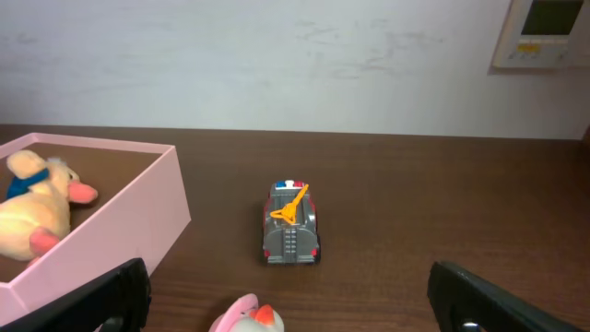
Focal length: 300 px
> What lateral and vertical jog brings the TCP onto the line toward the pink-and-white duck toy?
Left by 3.6 centimeters; down by 12.5 centimeters.
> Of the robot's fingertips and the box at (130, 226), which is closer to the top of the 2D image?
The box at (130, 226).
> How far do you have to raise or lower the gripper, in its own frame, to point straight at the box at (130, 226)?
Down by 8.5 centimeters.
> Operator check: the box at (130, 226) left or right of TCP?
Left.
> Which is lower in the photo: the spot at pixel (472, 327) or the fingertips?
The spot at pixel (472, 327).
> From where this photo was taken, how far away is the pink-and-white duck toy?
22.1 centimeters.
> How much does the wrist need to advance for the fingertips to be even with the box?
14.1 centimeters.
